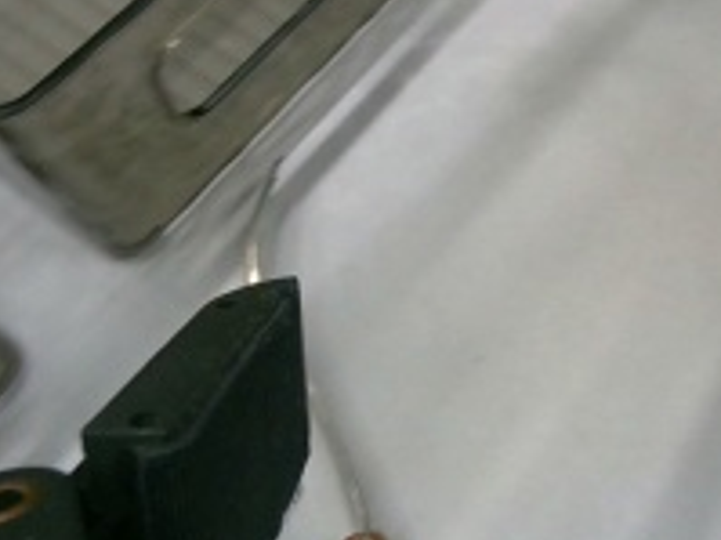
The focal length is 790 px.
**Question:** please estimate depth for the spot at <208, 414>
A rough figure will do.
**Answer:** Approximately 8 centimeters.

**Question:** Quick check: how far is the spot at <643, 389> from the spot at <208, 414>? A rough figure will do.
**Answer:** roughly 16 centimeters

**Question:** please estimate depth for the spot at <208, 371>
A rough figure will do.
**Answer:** About 8 centimeters.

